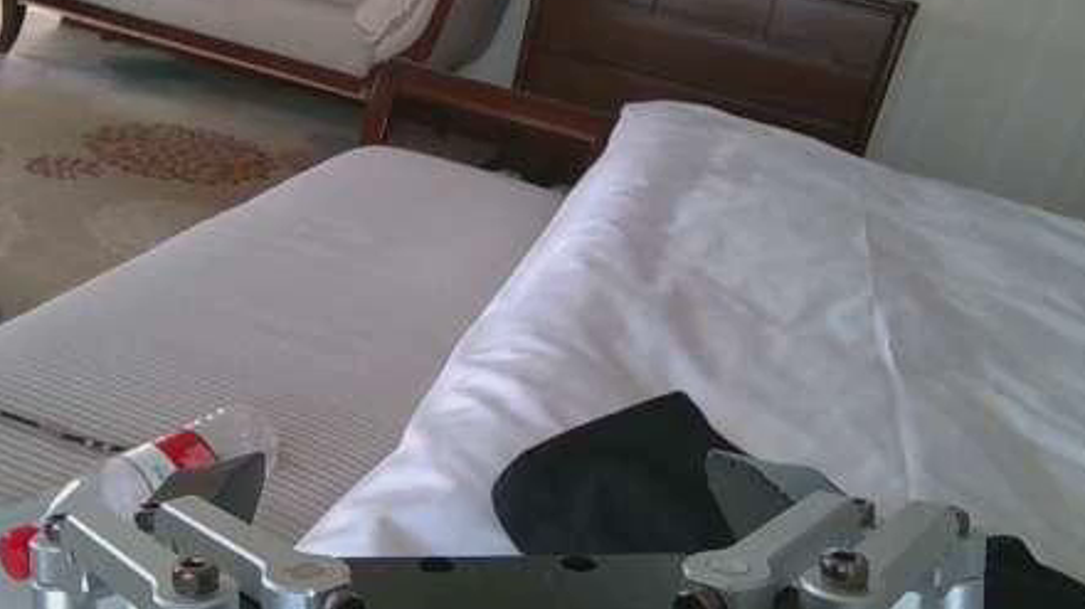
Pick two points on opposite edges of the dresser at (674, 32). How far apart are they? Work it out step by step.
Actual span ~ 113.8 cm
Edge pixels: (531, 3), (888, 76)
Span in the image = sqrt((888 - 531)**2 + (76 - 3)**2) = 364 px
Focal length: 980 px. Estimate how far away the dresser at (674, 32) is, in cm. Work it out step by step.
Distance = focal length * actual span / span in the image = 980 * 113.8 / 364 = 306.4 cm
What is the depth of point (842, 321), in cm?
88.0
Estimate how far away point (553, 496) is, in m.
0.490
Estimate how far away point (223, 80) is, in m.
3.827
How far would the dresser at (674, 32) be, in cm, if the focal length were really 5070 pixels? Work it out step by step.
Distance = focal length * actual span / span in the image = 5070 * 113.8 / 364 = 1585.1 cm
